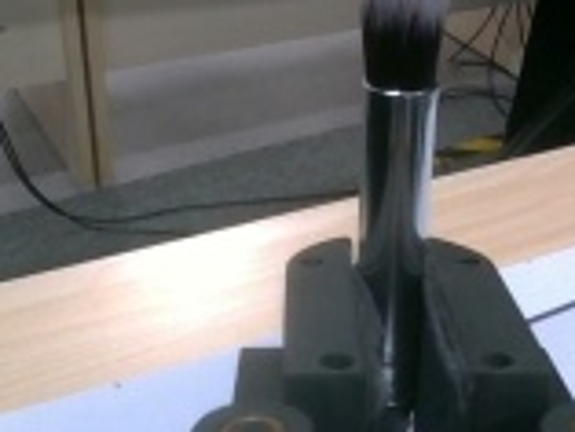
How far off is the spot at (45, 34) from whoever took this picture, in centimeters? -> 136.3 cm
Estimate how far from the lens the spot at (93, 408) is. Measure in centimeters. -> 28.8 cm
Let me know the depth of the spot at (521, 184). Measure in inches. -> 18.6 in
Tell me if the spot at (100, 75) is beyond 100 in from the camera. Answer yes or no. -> no
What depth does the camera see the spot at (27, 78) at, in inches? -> 54.5 in
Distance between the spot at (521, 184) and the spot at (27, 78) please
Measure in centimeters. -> 110.4 cm
